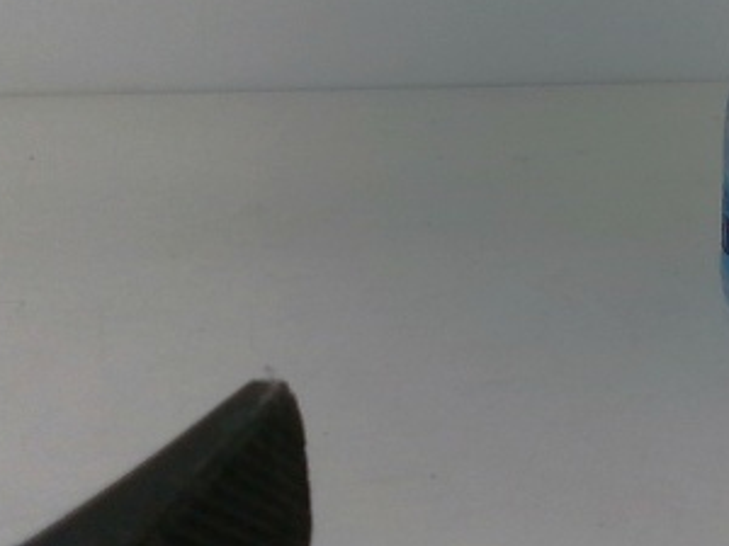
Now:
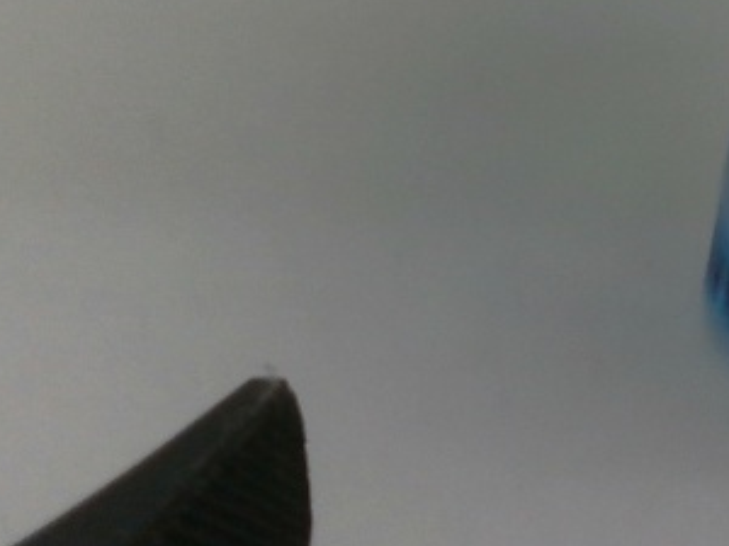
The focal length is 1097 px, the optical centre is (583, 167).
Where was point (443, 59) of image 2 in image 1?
[483, 150]
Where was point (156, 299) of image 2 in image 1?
[245, 314]
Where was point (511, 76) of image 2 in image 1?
[542, 157]
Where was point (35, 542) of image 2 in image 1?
on the gripper
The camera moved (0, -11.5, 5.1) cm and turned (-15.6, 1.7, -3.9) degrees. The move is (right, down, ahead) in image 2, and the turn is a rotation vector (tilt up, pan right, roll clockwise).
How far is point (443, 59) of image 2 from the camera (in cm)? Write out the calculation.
In image 1: (483, 150)
Lens distortion: small
Without the rotation = (483, 150) rotated by (15.6, -1.7, 3.9) degrees = (457, -166)
Parallax in y = -166 - 59 = -225 px
Pixels from centre = -166 - 167 = -333 px
Depth = (focal length · move down - pixels from centre · move ahead) / parallax = (1097 · (-11.5) - (-333) · 5.1) / (-225) = (-12615.5 - (-1698.3)) / (-225) = -10917.2 / (-225) = 48.5 cm
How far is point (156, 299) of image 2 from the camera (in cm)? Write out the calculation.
In image 1: (245, 314)
Lens distortion: small
Without the rotation = (245, 314) rotated by (15.6, -1.7, 3.9) degrees = (208, -11)
Parallax in y = -11 - 299 = -310 px
Pixels from centre = -11 - 167 = -178 px
Depth = (focal length · move down - pixels from centre · move ahead) / parallax = (1097 · (-11.5) - (-178) · 5.1) / (-310) = (-12615.5 - (-907.8)) / (-310) = -11707.7 / (-310) = 37.8 cm
